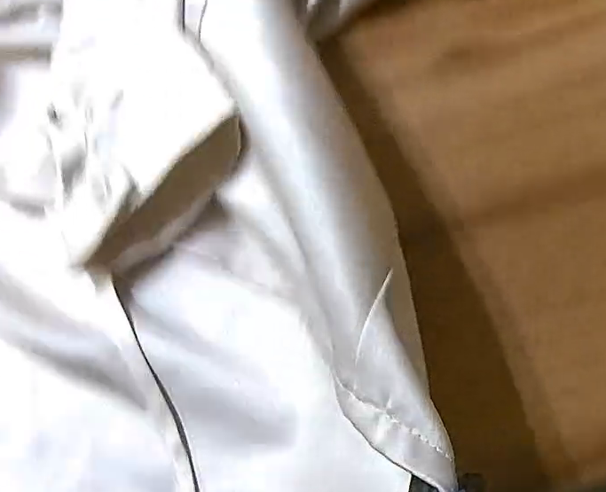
### Is the spot at x=424, y=74 less than 140 mm away from where the picture was taken? Return JSON.
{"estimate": false}

### Checking: how far is the spot at x=582, y=347 from my camera right now, in mm? Return JSON.
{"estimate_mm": 239}

### Kindly provide the distance between the spot at x=494, y=304 and the spot at x=202, y=443. (in mm) Return JSON.
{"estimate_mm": 127}

### What's the distance from my viewpoint to the spot at x=487, y=199, in mm? Return JSON.
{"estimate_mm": 275}

